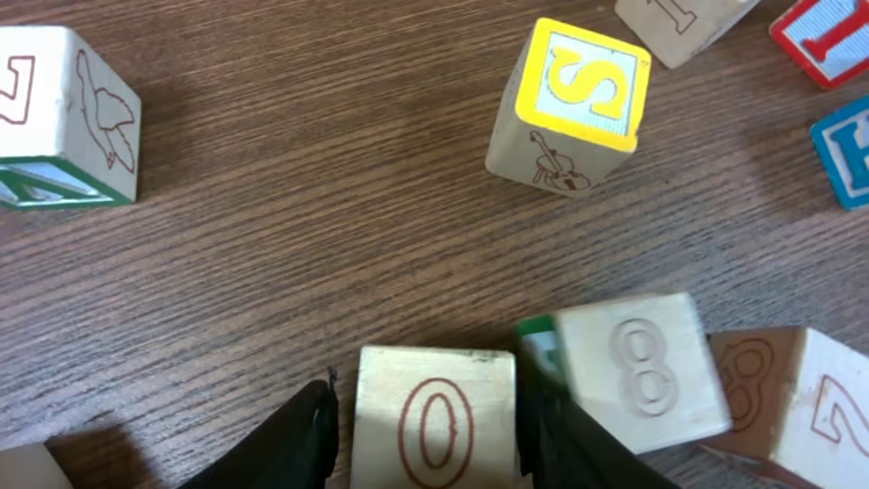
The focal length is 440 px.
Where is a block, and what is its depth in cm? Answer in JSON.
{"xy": [71, 107], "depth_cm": 9.2}
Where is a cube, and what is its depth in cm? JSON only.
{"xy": [436, 394], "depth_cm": 8.7}
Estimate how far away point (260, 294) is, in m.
0.116
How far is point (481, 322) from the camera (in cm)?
12.0
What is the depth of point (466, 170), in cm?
13.0
